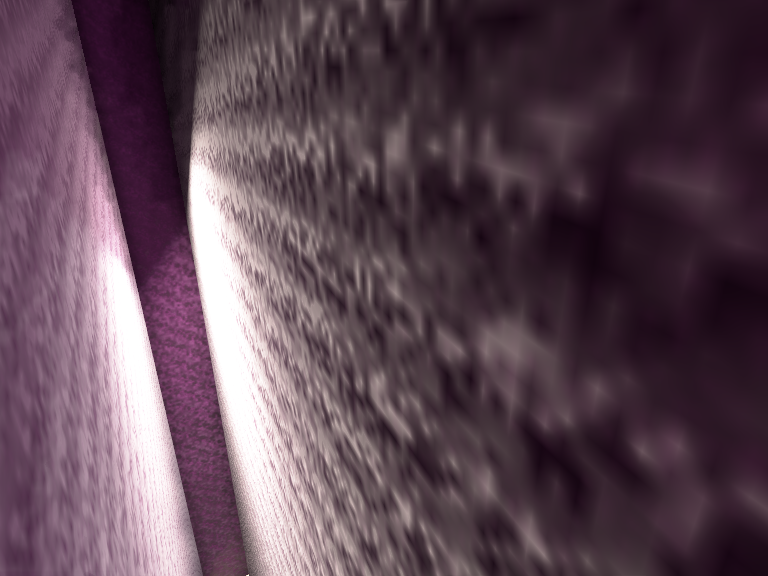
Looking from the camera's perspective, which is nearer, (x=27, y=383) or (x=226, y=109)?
(x=27, y=383)

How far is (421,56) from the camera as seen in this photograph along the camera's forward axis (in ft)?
0.469

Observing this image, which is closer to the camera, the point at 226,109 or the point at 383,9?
the point at 383,9

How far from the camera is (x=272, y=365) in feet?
1.570

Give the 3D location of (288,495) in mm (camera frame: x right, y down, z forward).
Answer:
(-99, 214, 541)

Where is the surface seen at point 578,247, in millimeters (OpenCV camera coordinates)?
(38, -8, 103)

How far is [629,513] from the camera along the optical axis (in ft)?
0.340

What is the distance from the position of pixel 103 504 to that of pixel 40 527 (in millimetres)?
151

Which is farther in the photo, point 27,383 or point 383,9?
point 27,383

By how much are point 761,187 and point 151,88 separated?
1271 mm

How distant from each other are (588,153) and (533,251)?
26 mm

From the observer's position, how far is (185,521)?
1320 millimetres

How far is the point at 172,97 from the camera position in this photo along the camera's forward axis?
969 mm

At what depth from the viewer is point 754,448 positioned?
7.8 centimetres

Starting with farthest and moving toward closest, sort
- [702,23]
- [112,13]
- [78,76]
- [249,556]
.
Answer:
[249,556]
[112,13]
[78,76]
[702,23]

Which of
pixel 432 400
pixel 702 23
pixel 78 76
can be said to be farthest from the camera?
pixel 78 76

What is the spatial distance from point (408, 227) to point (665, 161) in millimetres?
95

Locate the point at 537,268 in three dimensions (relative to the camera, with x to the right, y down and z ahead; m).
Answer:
(0.034, -0.004, 0.115)

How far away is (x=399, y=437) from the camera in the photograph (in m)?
0.213

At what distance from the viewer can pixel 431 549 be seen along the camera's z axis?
0.204 metres

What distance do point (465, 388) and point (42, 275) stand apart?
27.6 cm

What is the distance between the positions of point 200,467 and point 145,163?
2.936 feet

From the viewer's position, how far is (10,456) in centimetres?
19.8
